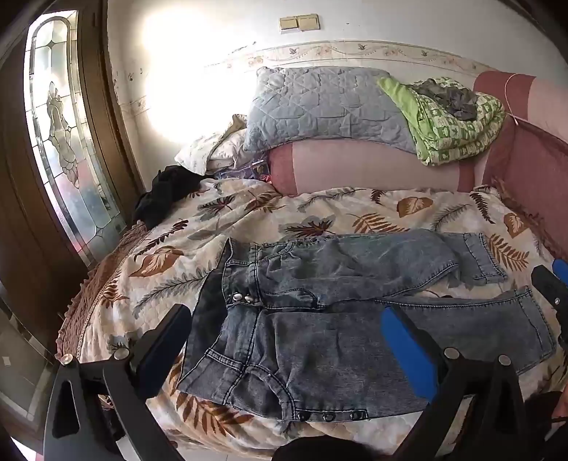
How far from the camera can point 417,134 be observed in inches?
22.53

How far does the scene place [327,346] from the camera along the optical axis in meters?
0.260

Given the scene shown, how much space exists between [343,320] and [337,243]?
20.3 cm

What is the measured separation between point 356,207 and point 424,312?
1.258 feet

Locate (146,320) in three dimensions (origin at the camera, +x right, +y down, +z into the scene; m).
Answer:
(-0.274, 0.176, 0.356)

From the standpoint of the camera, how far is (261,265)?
0.417 m

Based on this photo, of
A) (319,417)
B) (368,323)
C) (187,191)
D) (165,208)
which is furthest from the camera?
(187,191)

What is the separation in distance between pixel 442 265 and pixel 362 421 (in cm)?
28.8

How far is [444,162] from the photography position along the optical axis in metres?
0.574

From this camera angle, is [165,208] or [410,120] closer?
[410,120]

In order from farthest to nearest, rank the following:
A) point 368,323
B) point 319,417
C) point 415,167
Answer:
point 415,167 → point 368,323 → point 319,417

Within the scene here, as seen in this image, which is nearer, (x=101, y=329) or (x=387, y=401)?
(x=387, y=401)

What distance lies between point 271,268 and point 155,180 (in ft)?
2.282

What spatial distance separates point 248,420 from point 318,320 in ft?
0.579

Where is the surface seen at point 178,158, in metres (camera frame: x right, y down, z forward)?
(-0.436, -0.304, 0.823)

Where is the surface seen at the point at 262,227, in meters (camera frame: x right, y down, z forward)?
(-0.058, -0.007, 0.593)

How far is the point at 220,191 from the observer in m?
0.785

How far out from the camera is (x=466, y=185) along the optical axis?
2.055 feet

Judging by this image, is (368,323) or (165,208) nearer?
(368,323)

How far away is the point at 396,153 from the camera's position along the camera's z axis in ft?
2.144

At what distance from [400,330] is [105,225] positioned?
1279 mm

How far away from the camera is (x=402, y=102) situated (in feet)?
1.878

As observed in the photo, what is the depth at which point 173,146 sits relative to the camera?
106.3 cm
